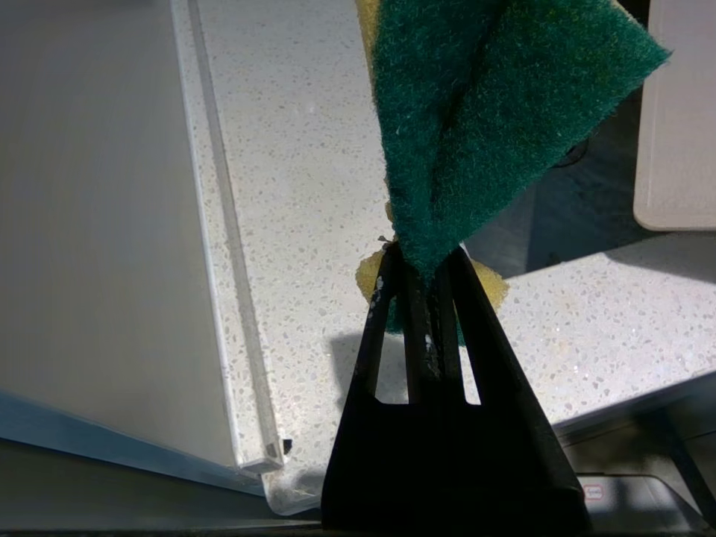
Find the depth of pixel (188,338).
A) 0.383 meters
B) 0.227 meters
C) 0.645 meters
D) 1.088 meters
B
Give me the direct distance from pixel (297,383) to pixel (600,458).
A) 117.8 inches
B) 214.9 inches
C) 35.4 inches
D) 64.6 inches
C
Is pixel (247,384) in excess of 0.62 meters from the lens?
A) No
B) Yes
A
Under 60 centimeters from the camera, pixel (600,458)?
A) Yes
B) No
B
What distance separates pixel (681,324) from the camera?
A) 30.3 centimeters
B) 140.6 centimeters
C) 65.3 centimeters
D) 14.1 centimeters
A
